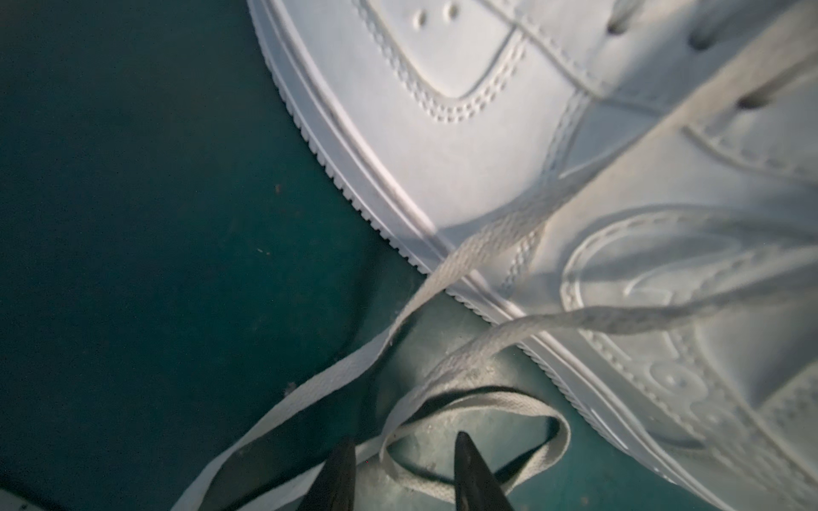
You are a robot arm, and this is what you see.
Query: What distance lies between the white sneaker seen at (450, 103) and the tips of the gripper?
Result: 95 mm.
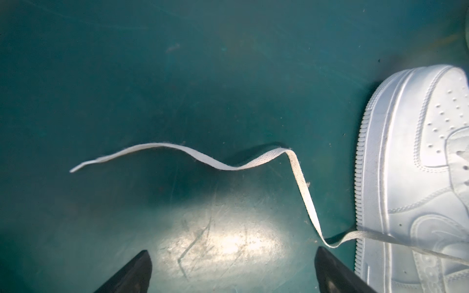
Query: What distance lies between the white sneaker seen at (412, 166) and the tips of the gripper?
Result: 189 mm.
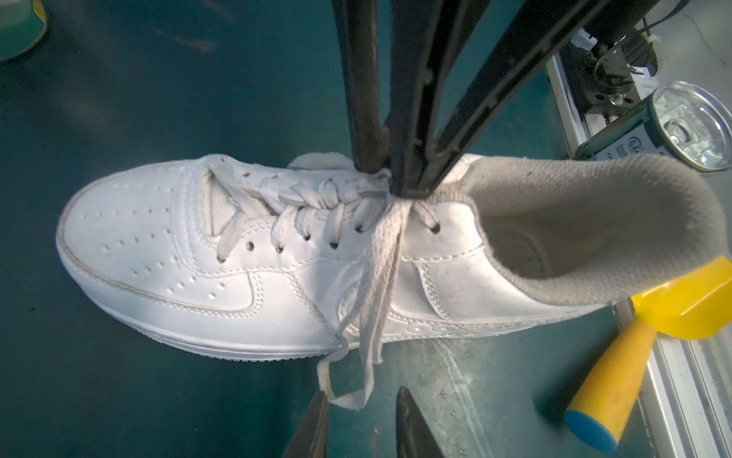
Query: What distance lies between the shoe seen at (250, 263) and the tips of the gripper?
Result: 68 mm.
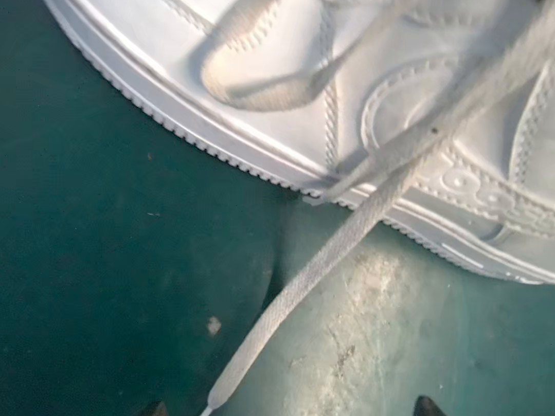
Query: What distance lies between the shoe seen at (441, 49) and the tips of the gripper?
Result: 101 mm.
